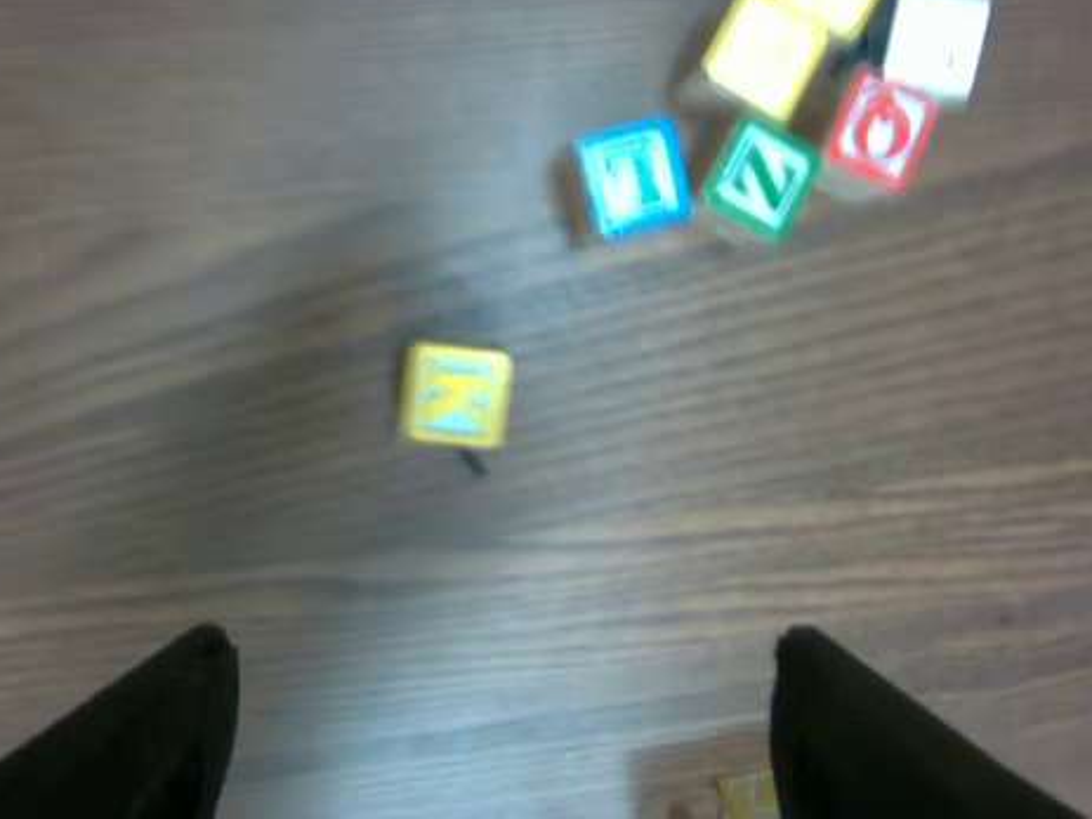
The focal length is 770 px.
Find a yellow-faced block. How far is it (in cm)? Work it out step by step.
Location: (456, 385)
Endpoints: (405, 390), (508, 402)
Span in the image = √((508 − 405)² + (402 − 390)²) = 104 px
Physical span ≈ 3.2 cm
Depth = focal length × physical span / span in the image = 770 × 3.2 / 104 = 23.7 cm
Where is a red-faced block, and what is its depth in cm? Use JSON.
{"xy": [885, 119], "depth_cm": 23.7}
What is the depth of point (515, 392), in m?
0.27
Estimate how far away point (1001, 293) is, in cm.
28.2
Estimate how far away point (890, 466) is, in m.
0.29
